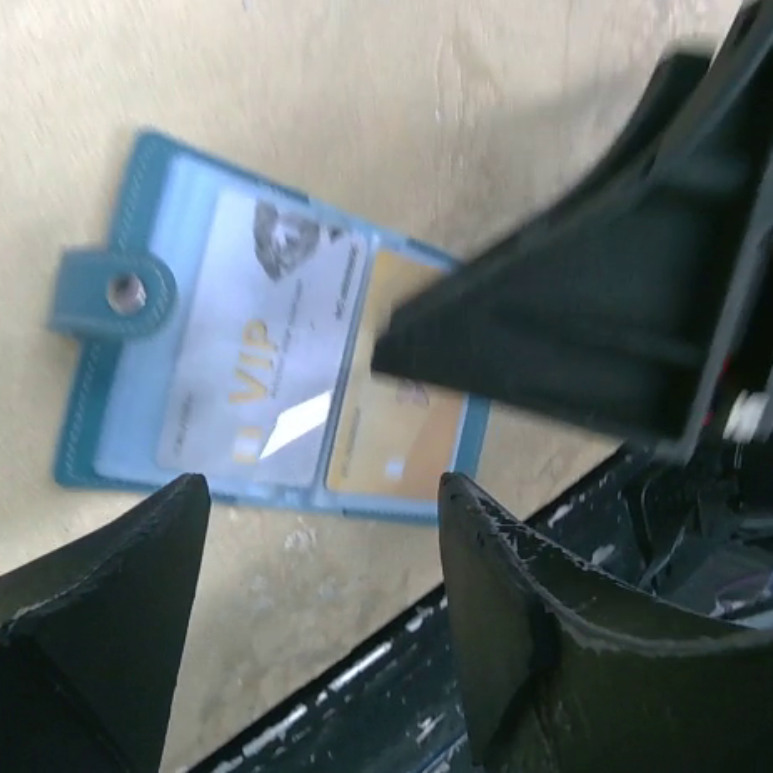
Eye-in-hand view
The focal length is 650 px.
<question>To reach the pale card at pixel column 252, row 348, which way would the gold card at pixel column 399, row 431 need to slide across the image, right or left?</question>
<answer>left</answer>
<question>The blue wallet at pixel column 90, row 419 is fixed in place; which horizontal direction should the pale card at pixel column 252, row 348 be shifted to reach it?</question>
<answer>left</answer>
